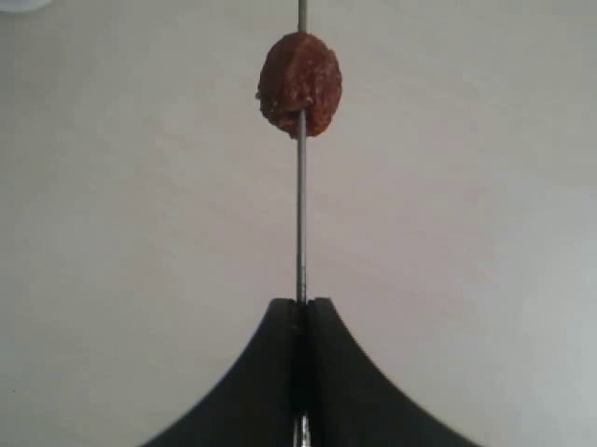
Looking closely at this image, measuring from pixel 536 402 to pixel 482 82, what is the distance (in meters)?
0.19

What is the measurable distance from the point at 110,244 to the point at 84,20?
0.12 m

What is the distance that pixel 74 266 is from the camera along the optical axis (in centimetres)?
24.8

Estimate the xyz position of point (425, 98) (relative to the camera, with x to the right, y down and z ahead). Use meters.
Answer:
(0.073, -0.061, 0.261)

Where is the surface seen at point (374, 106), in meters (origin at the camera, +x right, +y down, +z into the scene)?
(0.043, -0.056, 0.258)

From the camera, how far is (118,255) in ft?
0.82

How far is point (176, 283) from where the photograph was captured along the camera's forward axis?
0.829 feet

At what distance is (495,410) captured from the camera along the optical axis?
27.1 cm

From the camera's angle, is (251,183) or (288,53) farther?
(251,183)

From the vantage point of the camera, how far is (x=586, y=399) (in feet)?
0.91

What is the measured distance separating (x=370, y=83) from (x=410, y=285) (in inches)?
4.61

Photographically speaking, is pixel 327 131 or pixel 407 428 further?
pixel 327 131

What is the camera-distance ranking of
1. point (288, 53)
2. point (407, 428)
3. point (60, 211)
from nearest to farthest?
point (407, 428), point (288, 53), point (60, 211)

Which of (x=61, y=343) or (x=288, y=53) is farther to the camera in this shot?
(x=61, y=343)

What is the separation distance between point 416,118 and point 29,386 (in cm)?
25.7

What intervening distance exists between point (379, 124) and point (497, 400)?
0.18 meters

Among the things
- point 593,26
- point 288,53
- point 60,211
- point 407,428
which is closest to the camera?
point 407,428

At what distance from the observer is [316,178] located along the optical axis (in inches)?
10.11

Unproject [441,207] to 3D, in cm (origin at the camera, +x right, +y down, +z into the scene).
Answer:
(8.3, 0.1, 26.4)

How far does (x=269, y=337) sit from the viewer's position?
0.09m

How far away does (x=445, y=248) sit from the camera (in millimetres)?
265

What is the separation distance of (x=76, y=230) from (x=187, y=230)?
0.190 ft

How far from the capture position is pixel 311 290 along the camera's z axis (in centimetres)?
25.9
